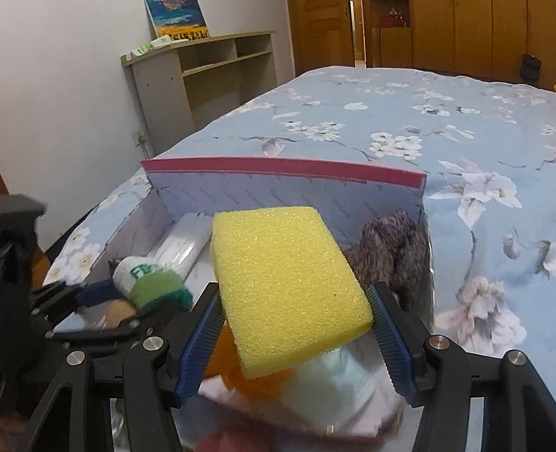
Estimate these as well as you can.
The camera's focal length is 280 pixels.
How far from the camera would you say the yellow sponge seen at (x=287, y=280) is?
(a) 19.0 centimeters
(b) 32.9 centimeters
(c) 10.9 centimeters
(c)
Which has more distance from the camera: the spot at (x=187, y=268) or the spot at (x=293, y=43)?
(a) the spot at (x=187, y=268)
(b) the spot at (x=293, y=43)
(b)
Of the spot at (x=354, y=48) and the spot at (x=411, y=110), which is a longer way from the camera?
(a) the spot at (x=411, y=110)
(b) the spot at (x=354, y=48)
(b)
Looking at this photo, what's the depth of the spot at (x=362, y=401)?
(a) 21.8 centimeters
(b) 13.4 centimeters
(b)
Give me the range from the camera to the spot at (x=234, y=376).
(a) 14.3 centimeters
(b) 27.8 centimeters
(a)
